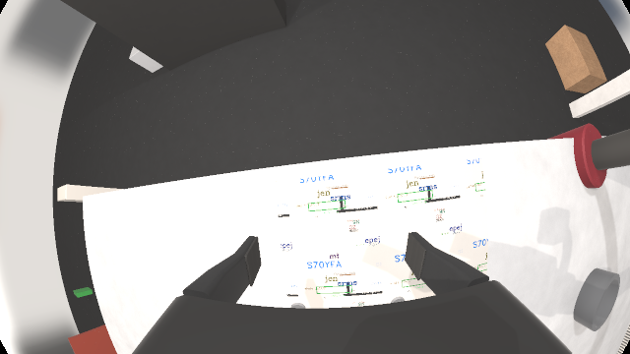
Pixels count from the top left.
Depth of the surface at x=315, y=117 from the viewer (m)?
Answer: 0.918
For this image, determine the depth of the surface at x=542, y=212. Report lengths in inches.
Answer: 6.0
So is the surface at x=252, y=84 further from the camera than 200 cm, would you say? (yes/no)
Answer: no
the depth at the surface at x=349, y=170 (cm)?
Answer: 20.2
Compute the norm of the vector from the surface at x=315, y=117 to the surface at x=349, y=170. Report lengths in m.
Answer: 0.758
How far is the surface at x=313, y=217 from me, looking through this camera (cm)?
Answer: 20.4
